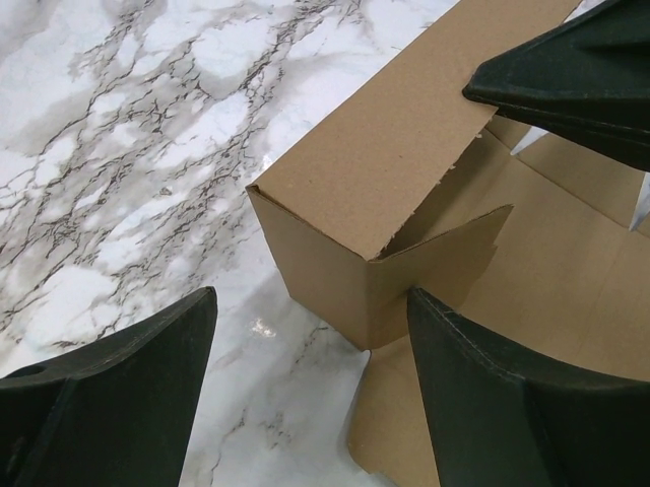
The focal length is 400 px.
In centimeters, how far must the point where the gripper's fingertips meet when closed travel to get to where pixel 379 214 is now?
4.3

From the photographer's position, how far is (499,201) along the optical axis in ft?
0.818

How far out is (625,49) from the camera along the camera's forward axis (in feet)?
0.419

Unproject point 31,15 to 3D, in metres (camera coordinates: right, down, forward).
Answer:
(-0.191, -0.150, 0.254)

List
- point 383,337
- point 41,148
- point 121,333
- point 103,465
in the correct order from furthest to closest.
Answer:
point 41,148 > point 383,337 > point 121,333 > point 103,465

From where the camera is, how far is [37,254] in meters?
0.198

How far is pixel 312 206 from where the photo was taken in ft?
0.427

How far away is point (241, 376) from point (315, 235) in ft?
0.322

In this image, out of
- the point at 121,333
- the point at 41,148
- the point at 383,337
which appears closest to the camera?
the point at 121,333

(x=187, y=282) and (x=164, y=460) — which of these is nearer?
(x=164, y=460)

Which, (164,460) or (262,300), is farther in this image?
(262,300)

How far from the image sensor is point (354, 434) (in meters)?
0.189

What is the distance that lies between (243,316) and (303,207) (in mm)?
94

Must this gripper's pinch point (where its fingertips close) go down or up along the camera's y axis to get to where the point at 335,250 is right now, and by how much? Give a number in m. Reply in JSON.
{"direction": "up", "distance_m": 0.018}

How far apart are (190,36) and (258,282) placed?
0.183 metres

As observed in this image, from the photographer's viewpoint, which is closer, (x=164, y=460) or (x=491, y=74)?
(x=164, y=460)

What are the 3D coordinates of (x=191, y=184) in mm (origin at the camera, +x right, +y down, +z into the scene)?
(-78, -37, 227)

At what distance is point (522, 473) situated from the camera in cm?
6.8

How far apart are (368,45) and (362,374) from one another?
235 millimetres

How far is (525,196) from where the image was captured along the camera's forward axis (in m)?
0.252

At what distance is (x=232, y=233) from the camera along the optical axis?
8.64 inches

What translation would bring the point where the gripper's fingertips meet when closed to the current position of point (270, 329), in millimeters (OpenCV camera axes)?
(-23, 23, 54)

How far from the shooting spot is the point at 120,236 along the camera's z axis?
20.8 cm

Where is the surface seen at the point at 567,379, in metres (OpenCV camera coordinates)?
(0.040, 0.022, 0.066)

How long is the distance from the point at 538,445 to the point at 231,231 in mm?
186

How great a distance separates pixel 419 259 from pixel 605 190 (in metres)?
0.190

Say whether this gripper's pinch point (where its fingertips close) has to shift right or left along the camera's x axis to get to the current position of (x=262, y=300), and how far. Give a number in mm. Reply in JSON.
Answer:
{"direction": "left", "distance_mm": 28}
